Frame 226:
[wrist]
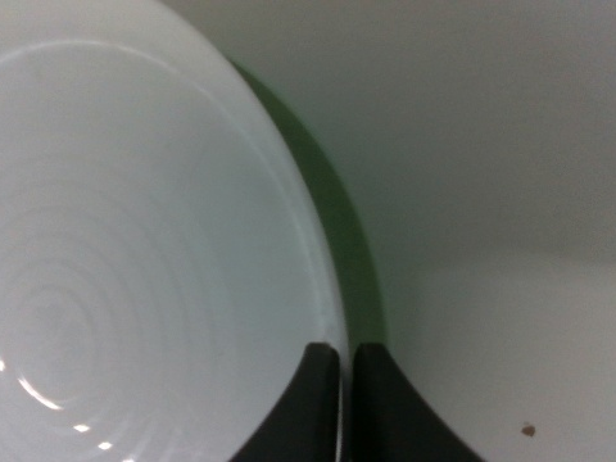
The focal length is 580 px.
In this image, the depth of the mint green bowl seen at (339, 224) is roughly 15.5cm.
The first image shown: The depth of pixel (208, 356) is 15.5cm.
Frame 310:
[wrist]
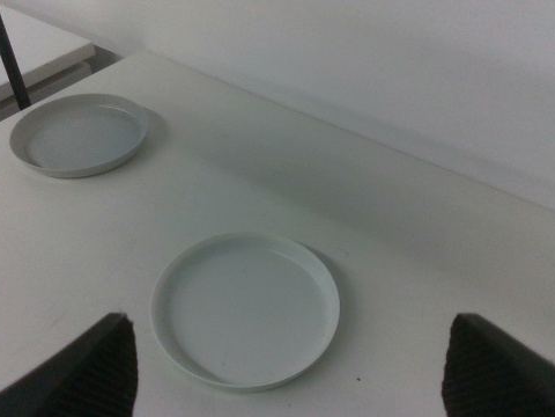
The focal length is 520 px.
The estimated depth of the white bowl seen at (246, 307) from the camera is 52.4cm.
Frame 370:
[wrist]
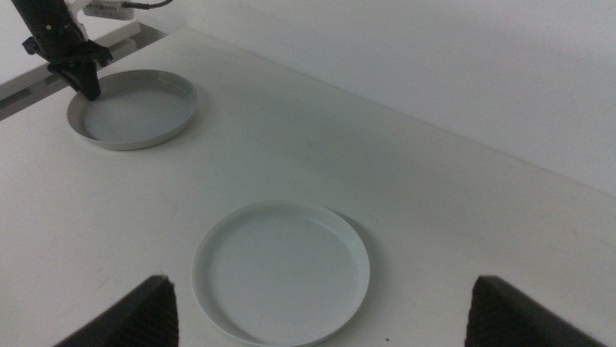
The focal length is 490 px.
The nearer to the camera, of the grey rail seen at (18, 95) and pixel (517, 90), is pixel (517, 90).
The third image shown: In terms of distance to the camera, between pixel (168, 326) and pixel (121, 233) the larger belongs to pixel (121, 233).
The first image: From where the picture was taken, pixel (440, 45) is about 15.3cm away.
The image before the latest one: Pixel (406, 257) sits 59.0cm from the camera.
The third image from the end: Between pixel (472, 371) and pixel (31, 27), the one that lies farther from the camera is pixel (31, 27).
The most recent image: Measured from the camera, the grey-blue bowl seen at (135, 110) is 73.6cm away.
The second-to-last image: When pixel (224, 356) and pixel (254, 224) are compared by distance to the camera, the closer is pixel (224, 356).
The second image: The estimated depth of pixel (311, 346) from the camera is 49.4cm.
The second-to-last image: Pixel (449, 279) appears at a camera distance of 56.9cm.
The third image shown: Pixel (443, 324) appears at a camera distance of 48.8cm.
